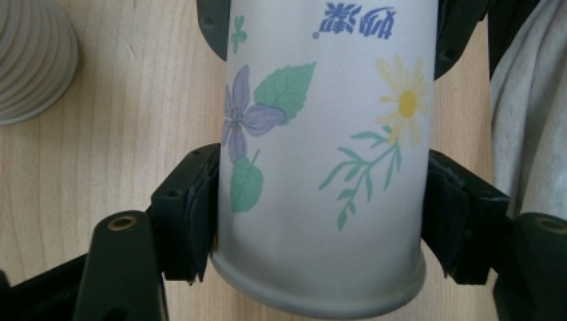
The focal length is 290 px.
less depth (the surface at (344, 183) vs the surface at (429, 236)) ... the surface at (344, 183)
distant one of the surface at (367, 269), the surface at (510, 20) ... the surface at (510, 20)
camera range to the surface at (272, 270) ... 6 centimetres
depth at the surface at (451, 179) ... 7 centimetres
estimated depth of the surface at (474, 202) ... 6 centimetres
